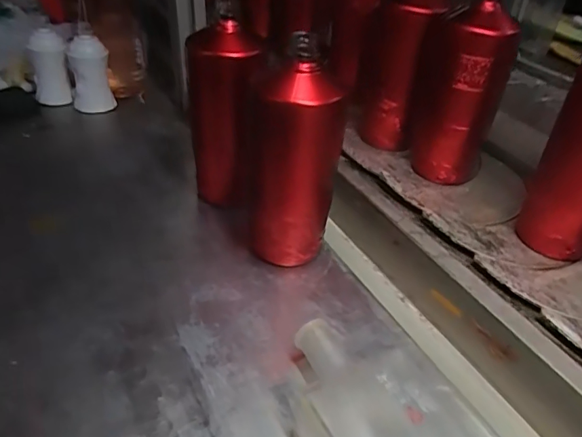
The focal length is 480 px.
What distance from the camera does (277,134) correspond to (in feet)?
1.40

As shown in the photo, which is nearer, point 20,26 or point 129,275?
point 129,275

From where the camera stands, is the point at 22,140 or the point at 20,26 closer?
the point at 22,140

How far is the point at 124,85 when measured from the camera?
897 millimetres

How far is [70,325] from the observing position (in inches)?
16.19

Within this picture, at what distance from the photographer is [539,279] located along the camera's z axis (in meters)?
0.46

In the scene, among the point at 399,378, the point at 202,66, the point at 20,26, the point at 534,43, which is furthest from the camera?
the point at 534,43

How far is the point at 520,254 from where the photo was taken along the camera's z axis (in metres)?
0.49

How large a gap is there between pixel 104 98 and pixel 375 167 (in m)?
0.48

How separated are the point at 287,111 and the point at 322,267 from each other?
0.18 metres

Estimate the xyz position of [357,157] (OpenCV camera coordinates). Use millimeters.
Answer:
(87, -80, 629)

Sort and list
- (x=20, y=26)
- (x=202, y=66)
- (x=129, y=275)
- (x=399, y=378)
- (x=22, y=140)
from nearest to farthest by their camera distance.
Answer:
(x=399, y=378) < (x=129, y=275) < (x=202, y=66) < (x=22, y=140) < (x=20, y=26)

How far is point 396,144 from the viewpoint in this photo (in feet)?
2.17

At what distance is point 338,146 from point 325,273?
13.3 centimetres

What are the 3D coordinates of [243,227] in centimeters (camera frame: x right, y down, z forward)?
(-5.0, 1.0, 50.8)

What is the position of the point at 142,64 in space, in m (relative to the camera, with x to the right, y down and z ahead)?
(-0.277, -0.287, 0.886)

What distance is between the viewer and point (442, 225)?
20.42 inches

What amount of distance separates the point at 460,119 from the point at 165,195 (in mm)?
368

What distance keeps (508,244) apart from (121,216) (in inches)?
16.52

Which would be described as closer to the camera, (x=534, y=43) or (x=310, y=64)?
(x=310, y=64)

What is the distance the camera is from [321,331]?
1.266 ft

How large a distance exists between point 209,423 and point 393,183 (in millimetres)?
347

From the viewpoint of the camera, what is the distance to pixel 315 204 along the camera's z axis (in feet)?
1.50
